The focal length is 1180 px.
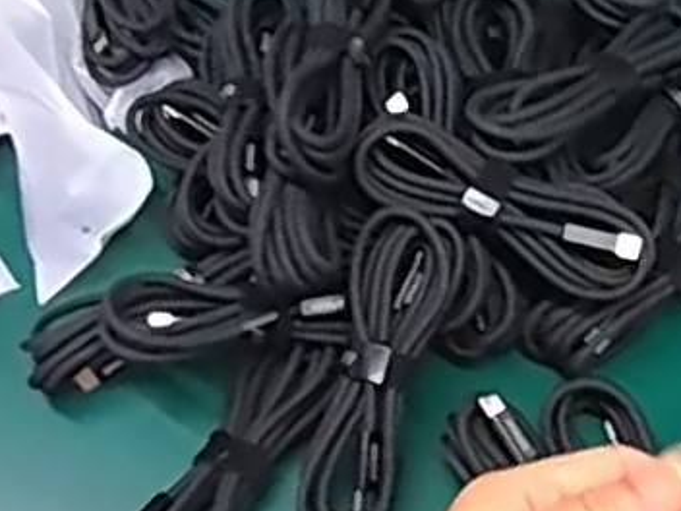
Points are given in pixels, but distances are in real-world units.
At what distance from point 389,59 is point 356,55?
0.026 meters

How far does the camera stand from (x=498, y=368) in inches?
17.15

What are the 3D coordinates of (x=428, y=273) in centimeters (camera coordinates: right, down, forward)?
(3.0, 0.6, 40.8)

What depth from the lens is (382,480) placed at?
39.3cm

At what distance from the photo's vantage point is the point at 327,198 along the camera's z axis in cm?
42.4

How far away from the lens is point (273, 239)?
40.1 centimetres

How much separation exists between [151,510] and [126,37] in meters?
0.193

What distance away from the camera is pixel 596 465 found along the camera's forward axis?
329mm

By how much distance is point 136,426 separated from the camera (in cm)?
43.5

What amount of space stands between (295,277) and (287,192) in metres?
0.030

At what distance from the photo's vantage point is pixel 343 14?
0.432 meters

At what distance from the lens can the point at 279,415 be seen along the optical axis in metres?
0.416

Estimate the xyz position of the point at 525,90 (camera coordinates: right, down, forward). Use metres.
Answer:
(0.067, -0.060, 0.426)

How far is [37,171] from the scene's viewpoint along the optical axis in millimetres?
480

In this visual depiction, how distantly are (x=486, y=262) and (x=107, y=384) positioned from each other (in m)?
0.147

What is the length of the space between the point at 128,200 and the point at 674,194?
21.2 centimetres

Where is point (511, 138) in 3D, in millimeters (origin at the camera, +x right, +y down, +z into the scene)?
(60, -41, 413)

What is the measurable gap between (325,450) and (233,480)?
0.112 feet
